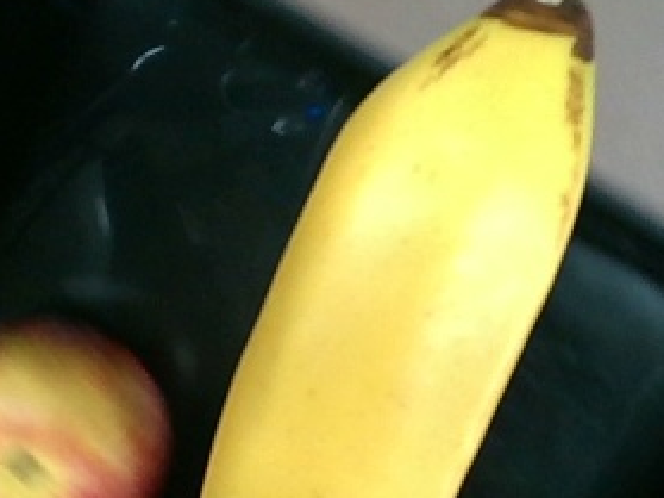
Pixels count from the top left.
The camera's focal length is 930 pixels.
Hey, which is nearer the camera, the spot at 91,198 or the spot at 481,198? The spot at 481,198
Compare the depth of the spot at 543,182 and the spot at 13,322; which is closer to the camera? The spot at 543,182
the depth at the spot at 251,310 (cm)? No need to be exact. Roughly 32 centimetres
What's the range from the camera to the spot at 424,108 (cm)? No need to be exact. Roughly 12 centimetres
